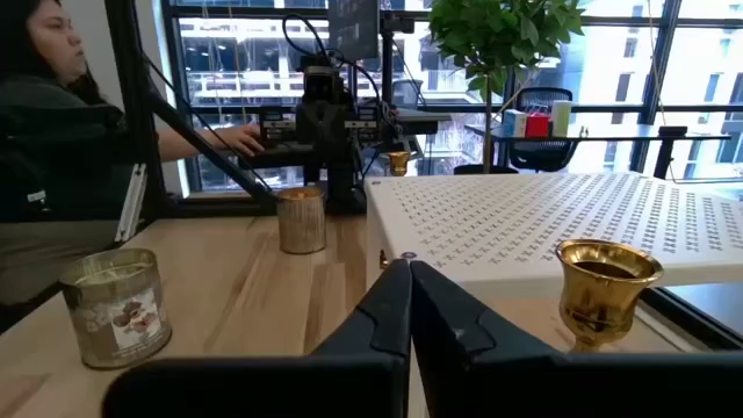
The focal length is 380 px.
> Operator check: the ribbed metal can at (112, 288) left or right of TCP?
Left
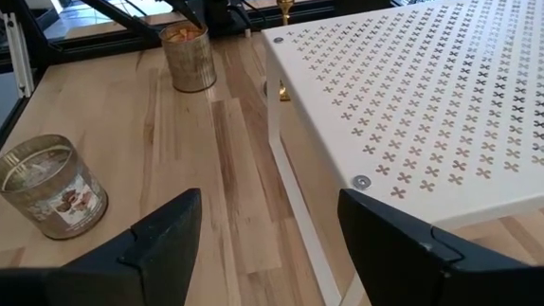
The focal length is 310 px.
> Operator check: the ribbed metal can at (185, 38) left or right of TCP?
Left
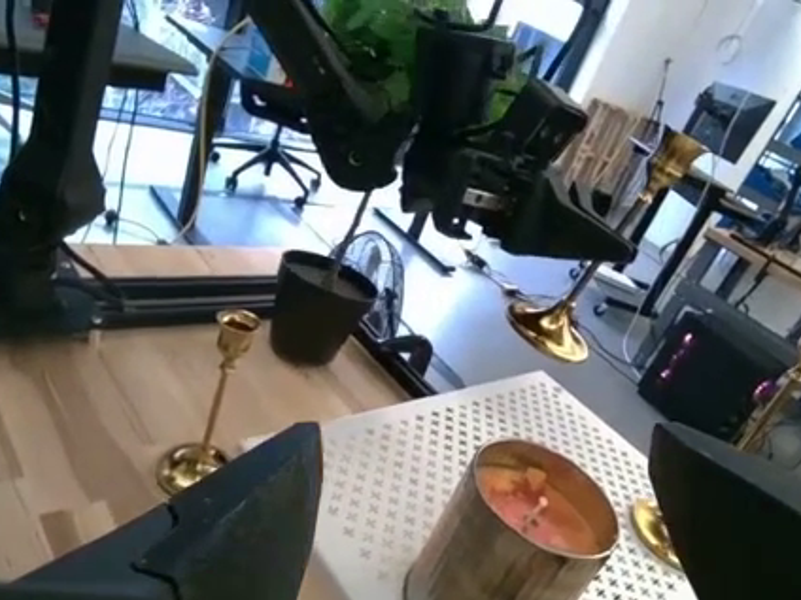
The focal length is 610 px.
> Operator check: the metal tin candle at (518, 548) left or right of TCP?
Right
